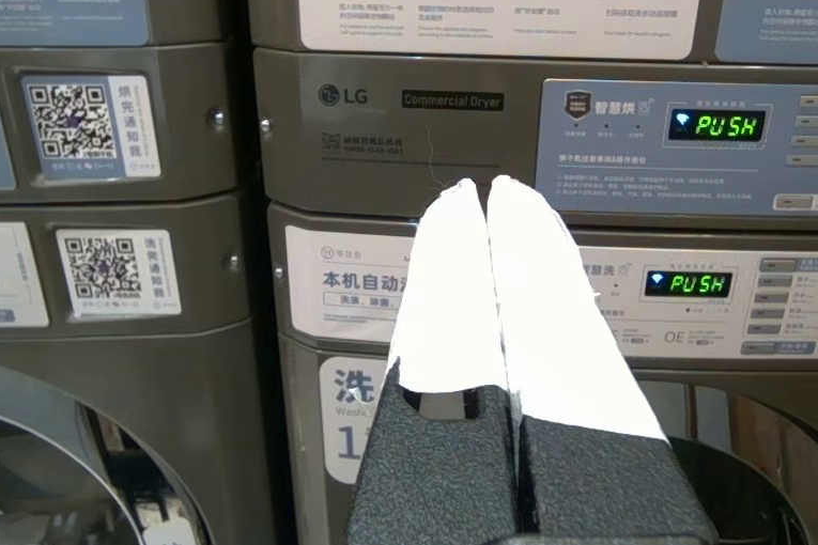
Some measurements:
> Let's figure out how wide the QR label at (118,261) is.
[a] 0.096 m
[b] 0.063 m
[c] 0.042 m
a
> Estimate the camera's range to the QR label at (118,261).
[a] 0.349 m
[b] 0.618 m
b
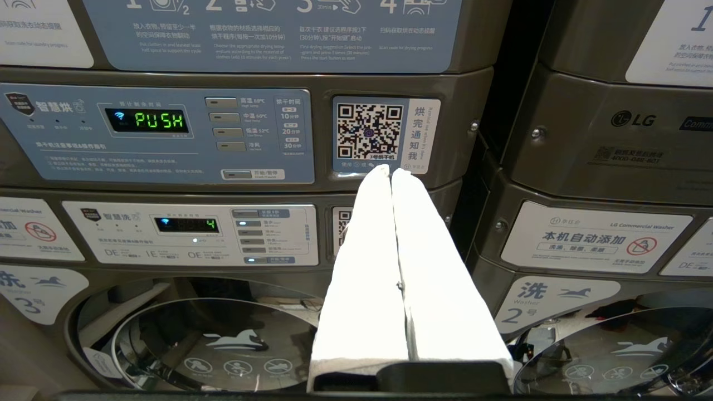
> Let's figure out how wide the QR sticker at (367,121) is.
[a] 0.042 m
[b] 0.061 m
b
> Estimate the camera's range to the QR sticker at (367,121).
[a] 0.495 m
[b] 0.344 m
b
